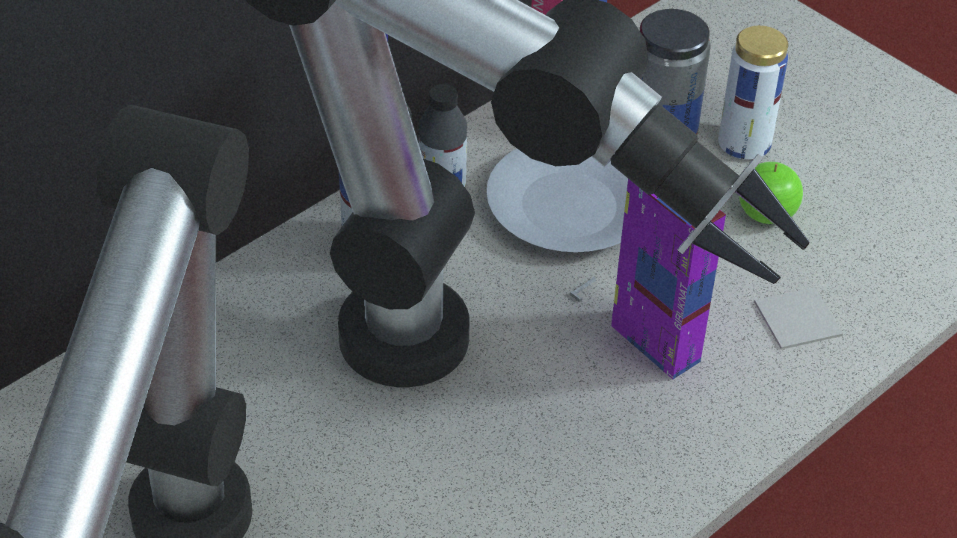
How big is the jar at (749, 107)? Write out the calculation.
Physical size: about 15.9 cm
Opposite edges: (740, 158), (765, 26)
Apparent size = sqrt((765 - 740)^2 + (158 - 26)^2) = 134 px
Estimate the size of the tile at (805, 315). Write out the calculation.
Physical size: about 7.0 cm
Opposite edges: (767, 324), (829, 311)
Apparent size = sqrt((829 - 767)^2 + (324 - 311)^2) = 63 px
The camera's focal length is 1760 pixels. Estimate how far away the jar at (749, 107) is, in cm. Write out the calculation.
Depth = focal length * physical size / apparent size = 1760 * 15.9 / 134 = 208.8 cm
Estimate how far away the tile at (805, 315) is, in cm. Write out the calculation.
Depth = focal length * physical size / apparent size = 1760 * 7.0 / 63 = 195.6 cm
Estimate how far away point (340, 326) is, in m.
1.790
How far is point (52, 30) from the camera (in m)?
1.986
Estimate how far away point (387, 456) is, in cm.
171.6
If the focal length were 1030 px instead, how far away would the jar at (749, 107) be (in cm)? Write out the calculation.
Depth = focal length * physical size / apparent size = 1030 * 15.9 / 134 = 122.2 cm
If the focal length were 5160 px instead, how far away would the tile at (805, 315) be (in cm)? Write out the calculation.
Depth = focal length * physical size / apparent size = 5160 * 7.0 / 63 = 573.3 cm
